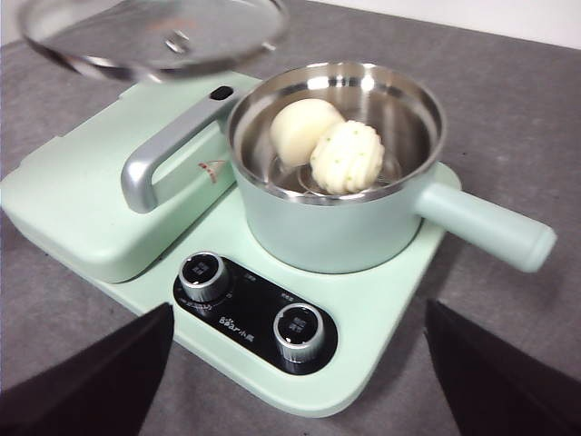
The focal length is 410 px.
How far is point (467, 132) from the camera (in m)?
0.501
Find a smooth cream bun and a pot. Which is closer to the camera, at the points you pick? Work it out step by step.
Smooth cream bun: at (304, 129), depth ≈ 32.4 cm
Pot: at (346, 227), depth ≈ 27.3 cm
Comparison: 27.3 < 32.4
Closer: pot
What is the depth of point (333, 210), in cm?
25.9
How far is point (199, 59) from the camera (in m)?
0.277
